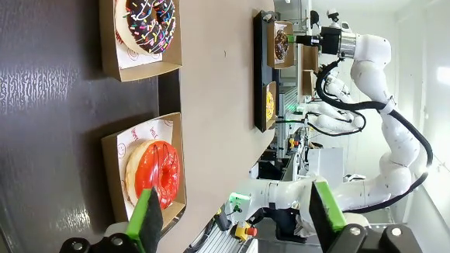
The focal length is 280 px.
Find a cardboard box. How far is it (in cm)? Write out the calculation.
Position in the image: (271, 87)
Opposite edges: (270, 83), (270, 127)
Apparent size = 127 - 83 = 44 px
Real size ≈ 15.7 cm
Distance from the camera = focal length × real size / apparent size = 280 × 15.7 / 44 = 99.9 cm
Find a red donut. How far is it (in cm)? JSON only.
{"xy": [152, 167], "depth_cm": 31.5}
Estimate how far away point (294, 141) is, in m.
2.69
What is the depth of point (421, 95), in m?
3.18
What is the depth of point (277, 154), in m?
2.52
